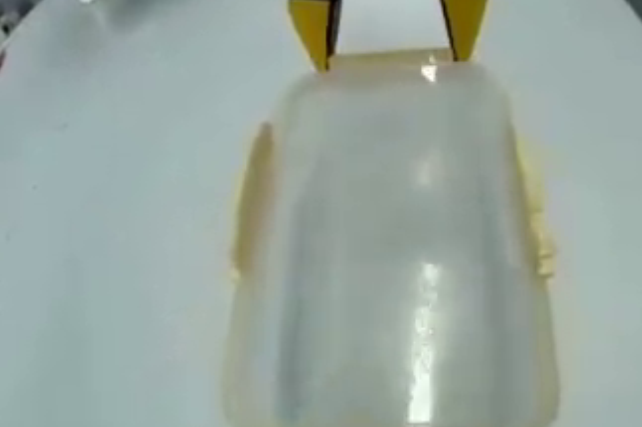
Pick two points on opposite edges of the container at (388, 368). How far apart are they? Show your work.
Physical size ~ 15.8 cm
Opposite edges: (237, 290), (543, 279)
Size in the image = sqrt((543 - 237)**2 + (290 - 279)**2) = 306 px
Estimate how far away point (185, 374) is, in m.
0.206
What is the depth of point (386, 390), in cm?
18.2
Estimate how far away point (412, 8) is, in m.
0.336
